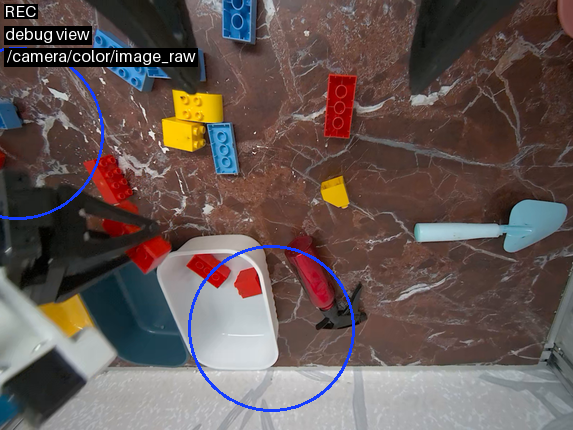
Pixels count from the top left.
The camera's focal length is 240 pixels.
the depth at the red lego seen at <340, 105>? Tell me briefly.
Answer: Depth: 0.283m.
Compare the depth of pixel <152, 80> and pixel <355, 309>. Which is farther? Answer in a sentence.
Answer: Pixel <355, 309> is more distant.
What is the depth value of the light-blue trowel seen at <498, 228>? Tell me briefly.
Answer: 0.299m or so.
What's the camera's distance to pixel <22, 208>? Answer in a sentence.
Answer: That's 0.178m.
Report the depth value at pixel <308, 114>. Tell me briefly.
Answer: Around 0.311m.
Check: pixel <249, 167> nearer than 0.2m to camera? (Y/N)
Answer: N
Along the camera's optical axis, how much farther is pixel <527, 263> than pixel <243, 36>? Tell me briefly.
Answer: Around 0.065m deeper.
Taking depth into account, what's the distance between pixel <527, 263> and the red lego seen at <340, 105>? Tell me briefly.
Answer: Around 0.362m.
